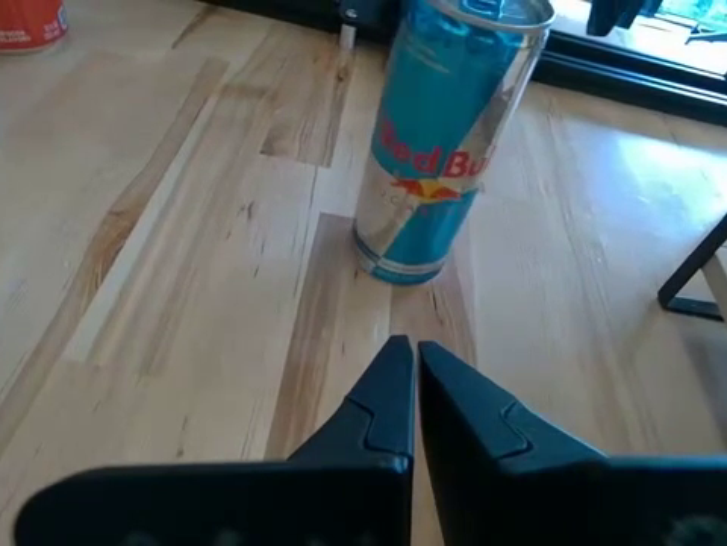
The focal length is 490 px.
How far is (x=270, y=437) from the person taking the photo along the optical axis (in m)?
0.19

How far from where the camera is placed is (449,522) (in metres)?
0.08

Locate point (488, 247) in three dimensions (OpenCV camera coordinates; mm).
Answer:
(73, -15, 284)

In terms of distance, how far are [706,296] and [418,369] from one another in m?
0.28

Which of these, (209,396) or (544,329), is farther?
(544,329)

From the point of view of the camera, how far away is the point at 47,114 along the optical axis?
288 millimetres

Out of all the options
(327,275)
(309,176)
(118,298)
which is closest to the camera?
(118,298)

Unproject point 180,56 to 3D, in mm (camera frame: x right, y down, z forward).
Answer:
(-130, -154, 353)

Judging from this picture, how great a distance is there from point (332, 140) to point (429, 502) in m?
0.23

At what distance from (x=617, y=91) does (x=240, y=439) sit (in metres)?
0.43

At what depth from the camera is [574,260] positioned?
291mm

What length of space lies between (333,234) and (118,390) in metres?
0.13

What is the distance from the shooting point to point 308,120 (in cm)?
33.2

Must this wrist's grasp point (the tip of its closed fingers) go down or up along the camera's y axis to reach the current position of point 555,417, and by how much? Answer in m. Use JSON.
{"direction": "down", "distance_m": 0.047}

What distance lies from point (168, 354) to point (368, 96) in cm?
24.3

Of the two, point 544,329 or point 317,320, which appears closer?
point 317,320

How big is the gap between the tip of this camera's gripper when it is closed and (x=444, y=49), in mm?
111

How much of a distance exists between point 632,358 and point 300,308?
0.567 ft

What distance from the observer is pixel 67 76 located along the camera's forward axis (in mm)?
315

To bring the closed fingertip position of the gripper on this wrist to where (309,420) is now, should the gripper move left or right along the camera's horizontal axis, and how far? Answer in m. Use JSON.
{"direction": "left", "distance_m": 0.036}

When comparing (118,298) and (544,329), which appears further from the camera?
(544,329)

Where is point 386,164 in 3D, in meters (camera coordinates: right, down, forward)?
(0.010, -0.046, 0.210)

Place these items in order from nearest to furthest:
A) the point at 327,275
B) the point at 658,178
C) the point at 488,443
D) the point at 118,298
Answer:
the point at 488,443 → the point at 118,298 → the point at 327,275 → the point at 658,178

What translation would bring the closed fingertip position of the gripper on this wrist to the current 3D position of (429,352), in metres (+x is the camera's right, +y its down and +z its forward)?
(-0.001, -0.004, -0.015)

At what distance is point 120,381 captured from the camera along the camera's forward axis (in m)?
0.20

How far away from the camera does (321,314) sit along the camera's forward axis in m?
0.23

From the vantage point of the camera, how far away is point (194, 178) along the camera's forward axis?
27.7 centimetres
